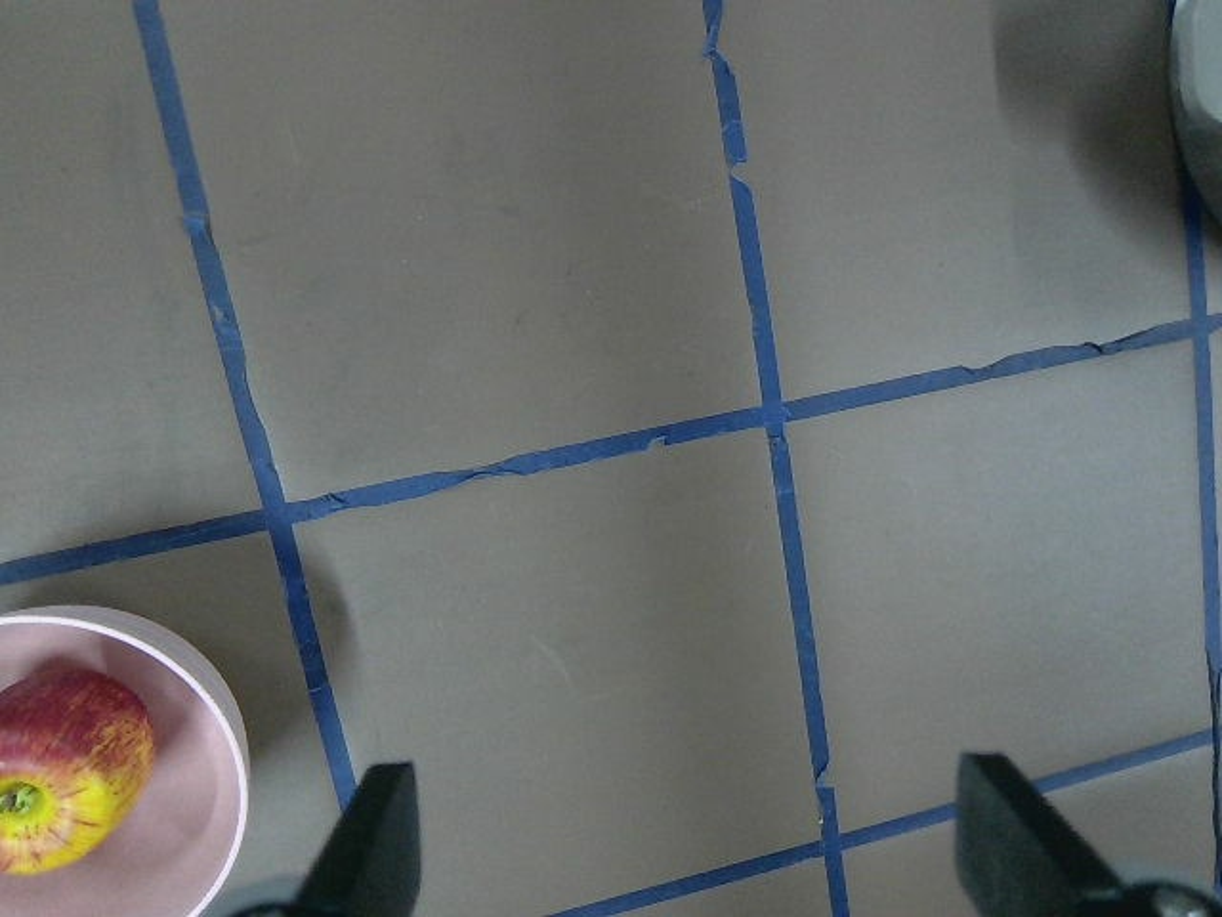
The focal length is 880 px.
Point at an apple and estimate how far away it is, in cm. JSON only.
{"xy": [65, 767], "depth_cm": 33.3}
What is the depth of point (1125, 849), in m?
0.506
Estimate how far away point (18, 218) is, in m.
0.356
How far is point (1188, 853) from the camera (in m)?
0.515
